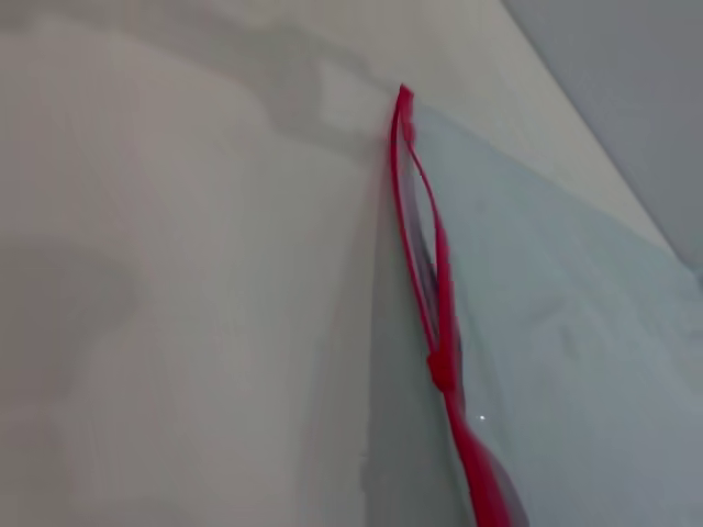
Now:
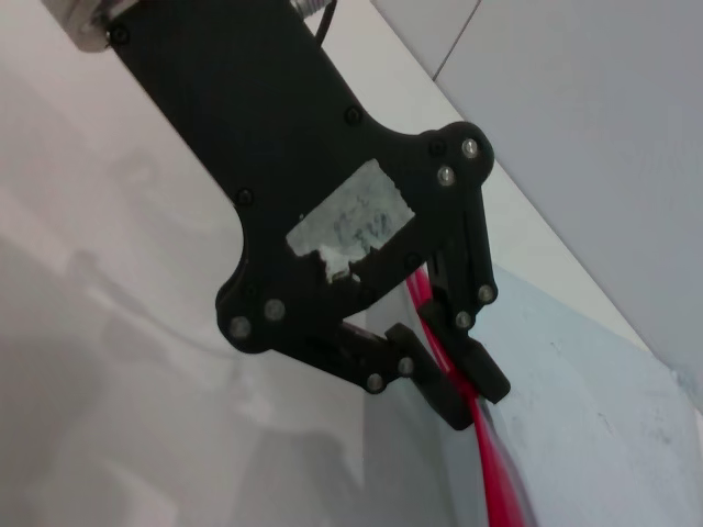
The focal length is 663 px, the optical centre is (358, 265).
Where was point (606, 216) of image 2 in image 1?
[672, 142]
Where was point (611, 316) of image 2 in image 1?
[664, 248]
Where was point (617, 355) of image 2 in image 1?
[670, 287]
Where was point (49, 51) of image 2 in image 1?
out of view
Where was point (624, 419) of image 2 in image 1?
[674, 350]
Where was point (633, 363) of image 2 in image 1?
[685, 297]
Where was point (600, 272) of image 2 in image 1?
[657, 203]
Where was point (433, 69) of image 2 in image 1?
out of view
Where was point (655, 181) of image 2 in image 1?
out of view
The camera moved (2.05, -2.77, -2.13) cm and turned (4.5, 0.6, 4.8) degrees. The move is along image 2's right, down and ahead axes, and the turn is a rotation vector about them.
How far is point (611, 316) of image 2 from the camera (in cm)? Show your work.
Same point in image 1: (664, 248)
Lens distortion: small
Corrected for the turn = (664, 248) rotated by (-4.5, -0.6, -4.8) degrees = (655, 275)
Shift in x = 655 - 611 = 44 px
Pixels from centre = 655 - 358 = 297 px
Depth = (focal length × move right - pixels from centre × move ahead) / shift = (663 × 2.05 - 297 × (-2.13)) / 44 = (1359.15 - (-632.61)) / 44 = 1991.76 / 44 = 45.3 cm
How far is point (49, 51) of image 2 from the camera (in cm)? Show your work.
Same point in image 1: out of view, so can't triangulate
Depth ≈ 39.7 cm
